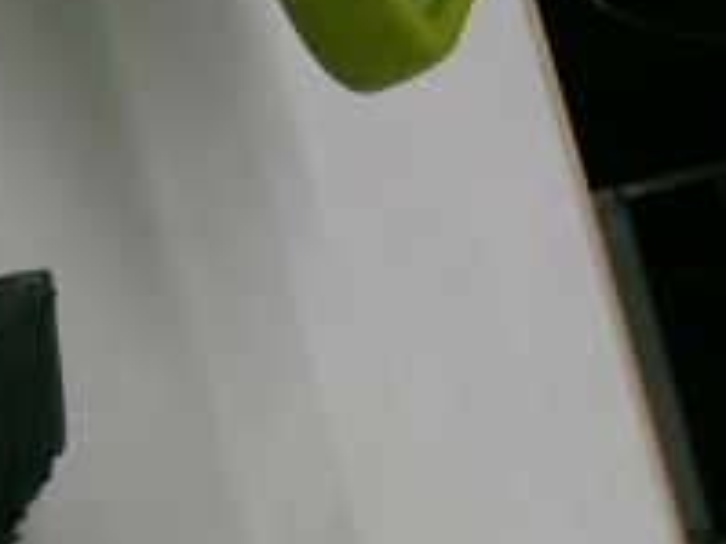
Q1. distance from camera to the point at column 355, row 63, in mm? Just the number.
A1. 105

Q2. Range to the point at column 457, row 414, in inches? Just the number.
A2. 10.4

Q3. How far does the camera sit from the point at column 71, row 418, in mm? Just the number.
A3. 142

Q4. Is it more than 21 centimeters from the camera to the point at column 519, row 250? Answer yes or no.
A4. Yes.

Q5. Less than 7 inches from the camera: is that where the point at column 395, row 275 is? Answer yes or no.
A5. No.

